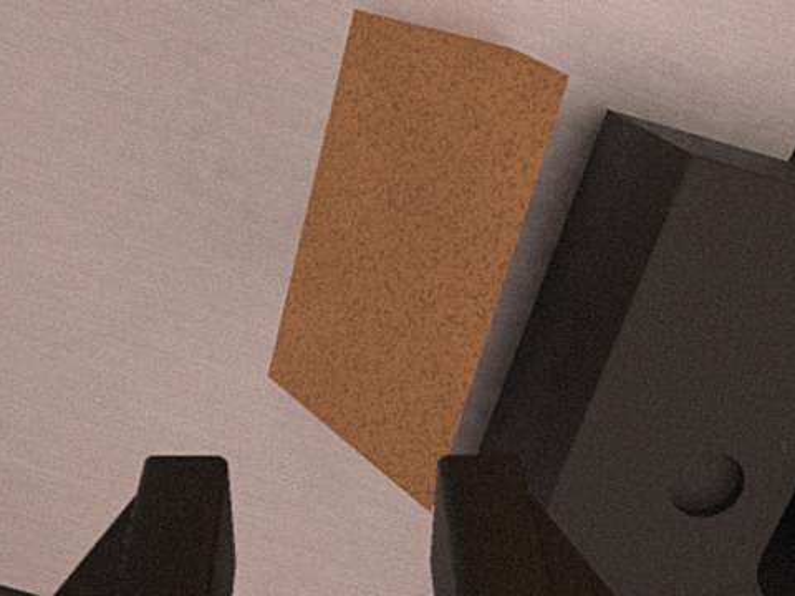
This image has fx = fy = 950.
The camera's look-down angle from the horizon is 69°.
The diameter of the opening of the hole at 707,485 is 1.9 cm.
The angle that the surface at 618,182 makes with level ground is 90°.
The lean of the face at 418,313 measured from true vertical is 36°.
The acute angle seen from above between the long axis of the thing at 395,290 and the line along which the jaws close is 76°.
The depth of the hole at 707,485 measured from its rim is 0.4 cm.
